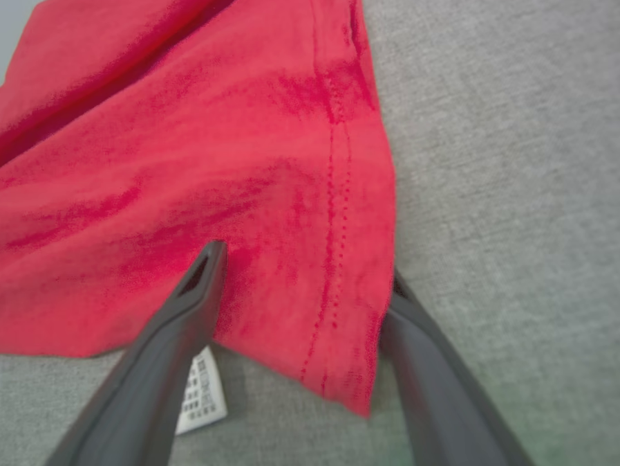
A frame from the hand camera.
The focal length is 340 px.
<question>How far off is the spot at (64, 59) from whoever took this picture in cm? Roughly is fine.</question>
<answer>~16 cm</answer>
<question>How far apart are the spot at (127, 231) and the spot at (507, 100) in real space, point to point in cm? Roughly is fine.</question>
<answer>~13 cm</answer>
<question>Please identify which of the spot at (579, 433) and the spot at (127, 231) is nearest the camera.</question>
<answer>The spot at (579, 433)</answer>
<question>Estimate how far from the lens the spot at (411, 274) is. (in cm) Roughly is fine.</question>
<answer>~9 cm</answer>
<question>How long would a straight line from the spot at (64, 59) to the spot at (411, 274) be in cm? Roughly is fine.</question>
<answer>~19 cm</answer>
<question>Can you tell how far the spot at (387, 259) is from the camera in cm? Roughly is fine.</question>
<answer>~9 cm</answer>
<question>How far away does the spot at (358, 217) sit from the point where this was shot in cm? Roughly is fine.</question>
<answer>~10 cm</answer>
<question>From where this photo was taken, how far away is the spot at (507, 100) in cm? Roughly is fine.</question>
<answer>~10 cm</answer>
